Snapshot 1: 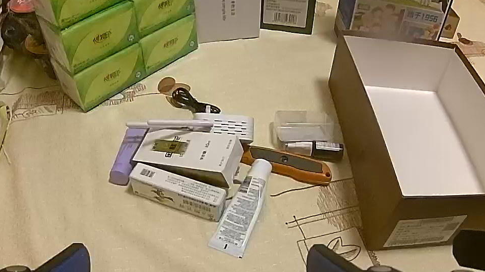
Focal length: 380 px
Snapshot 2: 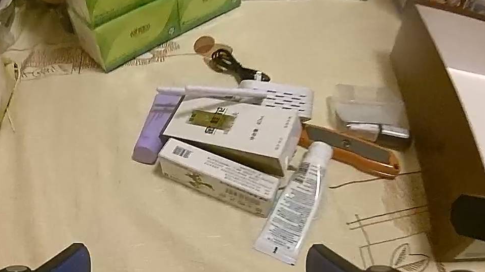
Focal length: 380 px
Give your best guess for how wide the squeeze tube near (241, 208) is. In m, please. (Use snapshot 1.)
0.041 metres.
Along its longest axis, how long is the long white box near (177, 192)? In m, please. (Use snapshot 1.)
0.130 metres.
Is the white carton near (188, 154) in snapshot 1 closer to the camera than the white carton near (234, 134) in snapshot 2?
No.
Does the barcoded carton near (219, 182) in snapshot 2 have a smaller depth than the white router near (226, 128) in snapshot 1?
Yes.
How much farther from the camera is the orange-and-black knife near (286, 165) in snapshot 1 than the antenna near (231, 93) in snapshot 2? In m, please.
0.118 metres.
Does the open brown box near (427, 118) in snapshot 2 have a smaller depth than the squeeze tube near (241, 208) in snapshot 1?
Yes.
